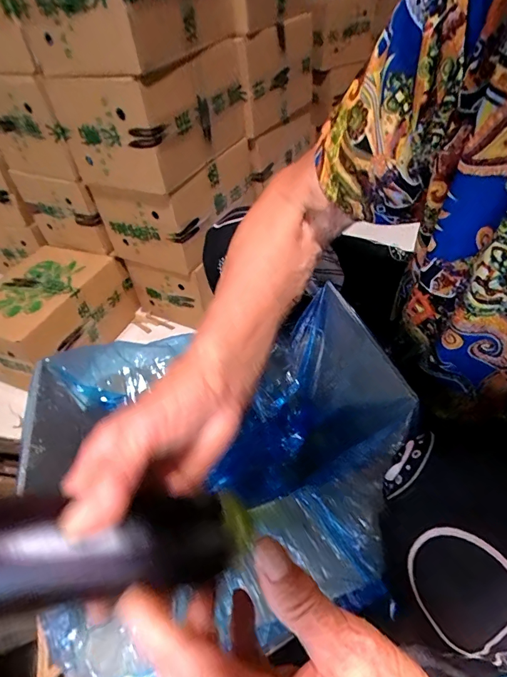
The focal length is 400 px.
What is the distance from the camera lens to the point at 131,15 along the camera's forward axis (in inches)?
21.90

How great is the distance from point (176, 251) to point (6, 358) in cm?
40.4

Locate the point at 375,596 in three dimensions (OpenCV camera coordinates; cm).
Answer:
(10.3, 21.7, 33.9)

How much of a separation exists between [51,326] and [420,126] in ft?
2.469

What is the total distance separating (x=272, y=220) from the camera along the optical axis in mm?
347

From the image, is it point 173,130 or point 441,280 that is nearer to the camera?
point 441,280

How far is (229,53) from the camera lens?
2.494ft

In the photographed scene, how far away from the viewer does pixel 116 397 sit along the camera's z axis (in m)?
0.442

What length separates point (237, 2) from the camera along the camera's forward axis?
73.0 centimetres

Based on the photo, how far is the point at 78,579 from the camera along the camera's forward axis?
196 mm

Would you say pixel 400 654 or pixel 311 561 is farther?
pixel 311 561

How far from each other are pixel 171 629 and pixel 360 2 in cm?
158.5

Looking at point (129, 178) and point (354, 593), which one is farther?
point (129, 178)

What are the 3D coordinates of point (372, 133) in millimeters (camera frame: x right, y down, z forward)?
(84, -145, 284)

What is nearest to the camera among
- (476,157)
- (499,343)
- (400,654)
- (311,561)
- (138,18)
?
(400,654)

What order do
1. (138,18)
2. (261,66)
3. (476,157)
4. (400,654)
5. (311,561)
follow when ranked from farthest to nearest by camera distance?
1. (261,66)
2. (138,18)
3. (311,561)
4. (476,157)
5. (400,654)

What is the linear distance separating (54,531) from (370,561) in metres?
0.249

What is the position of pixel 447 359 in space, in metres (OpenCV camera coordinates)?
(0.159, 0.017, 0.329)

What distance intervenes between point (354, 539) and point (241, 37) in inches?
33.82

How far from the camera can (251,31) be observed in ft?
2.552

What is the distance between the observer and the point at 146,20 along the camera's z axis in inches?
23.57

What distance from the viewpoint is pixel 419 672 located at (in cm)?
17.3

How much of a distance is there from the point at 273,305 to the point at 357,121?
5.76 inches
